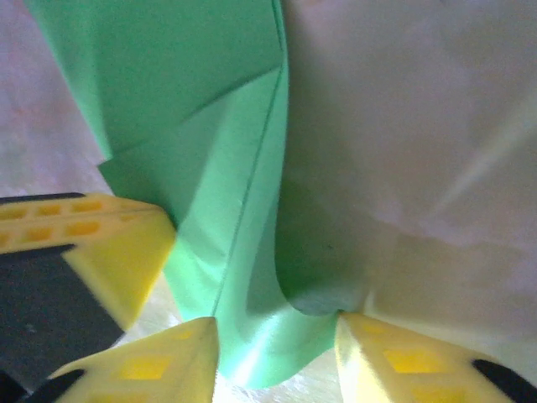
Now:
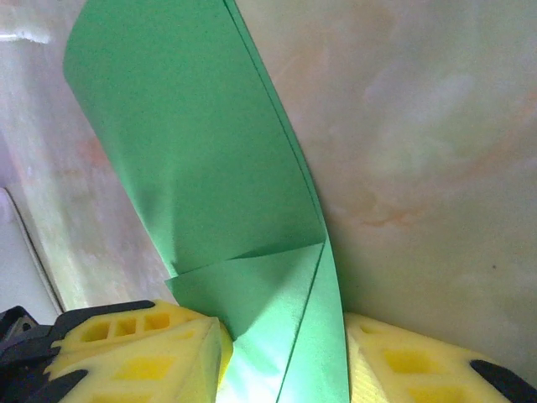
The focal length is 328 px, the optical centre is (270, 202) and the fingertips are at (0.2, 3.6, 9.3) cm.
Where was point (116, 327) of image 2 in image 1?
[37, 210]
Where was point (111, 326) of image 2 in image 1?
[30, 210]
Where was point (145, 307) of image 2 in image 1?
[73, 197]
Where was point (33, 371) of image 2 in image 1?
out of view
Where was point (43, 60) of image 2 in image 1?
out of view
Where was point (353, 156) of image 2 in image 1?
out of view
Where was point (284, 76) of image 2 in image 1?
out of view
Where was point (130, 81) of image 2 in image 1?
out of view
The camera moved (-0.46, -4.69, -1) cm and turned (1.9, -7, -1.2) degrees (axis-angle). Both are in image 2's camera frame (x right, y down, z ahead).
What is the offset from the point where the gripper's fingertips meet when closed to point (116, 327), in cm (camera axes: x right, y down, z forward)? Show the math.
In image 1: (37, 210)
Lens distortion: small
With the camera's turn undone = (37, 210) rotated by (-1.9, 7, 1.2) degrees = (92, 216)
Parallax in y = 216 - 327 = -111 px
Pixels from centre = 216 - 202 = 14 px
Depth = (focal length · move down - pixels from centre · move ahead) / parallax = (328 · (-4.69) - 14 · (-1)) / (-111) = (-1538.32 - (-14)) / (-111) = -1524.32 / (-111) = 13.7 cm
Right of the camera = (x - centre x) · depth / focal length = (116 - 270) · 13.7 / 328 = -6.4 cm
Down from the camera = (y - centre y) · depth / focal length = (327 - 202) · 13.7 / 328 = 5.2 cm
Offset = (right, down, depth) - fingertips = (-6.4, 5.2, 13.7) - (0.2, 3.6, 9.3) = (-6.6, 1.6, 4.4) cm
Between the fingers? no
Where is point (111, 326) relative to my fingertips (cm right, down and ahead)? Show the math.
In image 1: (30, 210)
Lens distortion: small
With the camera's turn undone = (30, 210) rotated by (-1.9, 7, 1.2) degrees = (86, 216)
Parallax in y = 216 - 326 = -110 px
Pixels from centre = 216 - 202 = 14 px
Depth = (focal length · move down - pixels from centre · move ahead) / parallax = (328 · (-4.69) - 14 · (-1)) / (-110) = (-1538.32 - (-14)) / (-110) = -1524.32 / (-110) = 13.9 cm
Right of the camera ≈ -6.9 cm
Down from the camera ≈ 5.3 cm
Offset = (right, down, depth) - fingertips = (-6.9, 5.3, 13.9) - (0.2, 3.6, 9.3) = (-7.1, 1.7, 4.6) cm
Between the fingers? no
